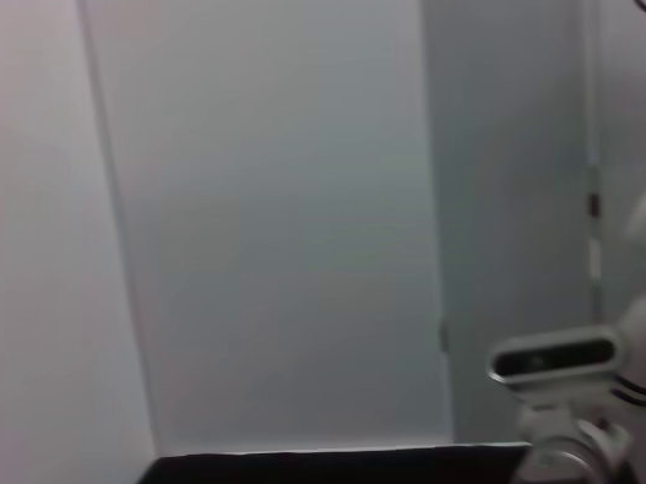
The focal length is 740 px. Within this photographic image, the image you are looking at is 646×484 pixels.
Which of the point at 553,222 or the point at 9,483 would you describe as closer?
the point at 9,483

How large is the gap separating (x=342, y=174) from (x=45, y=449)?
0.44m

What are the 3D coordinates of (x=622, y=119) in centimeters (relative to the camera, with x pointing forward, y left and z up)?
(90.6, -35.5, 14.6)

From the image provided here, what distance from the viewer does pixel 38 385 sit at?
72.6cm

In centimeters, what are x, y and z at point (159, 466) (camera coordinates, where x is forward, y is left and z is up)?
(96.0, 21.0, -29.0)

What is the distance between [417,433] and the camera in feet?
3.19

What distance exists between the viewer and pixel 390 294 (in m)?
0.93

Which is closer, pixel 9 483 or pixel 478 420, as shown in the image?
pixel 9 483

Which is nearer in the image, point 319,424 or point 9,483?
point 9,483

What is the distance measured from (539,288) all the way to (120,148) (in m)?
0.54

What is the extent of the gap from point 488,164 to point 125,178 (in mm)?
431

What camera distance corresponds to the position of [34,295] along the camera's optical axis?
0.74 m

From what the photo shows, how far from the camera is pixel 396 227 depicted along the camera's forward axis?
0.91m

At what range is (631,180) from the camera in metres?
0.91

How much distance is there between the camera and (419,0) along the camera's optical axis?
84.6 centimetres

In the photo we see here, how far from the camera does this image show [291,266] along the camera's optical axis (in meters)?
0.92

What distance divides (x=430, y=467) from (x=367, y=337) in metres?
0.18

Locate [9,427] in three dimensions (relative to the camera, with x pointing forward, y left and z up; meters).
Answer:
(0.682, 0.287, -0.170)

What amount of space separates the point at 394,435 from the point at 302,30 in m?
0.52

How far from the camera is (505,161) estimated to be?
0.89m

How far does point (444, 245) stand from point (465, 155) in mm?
112
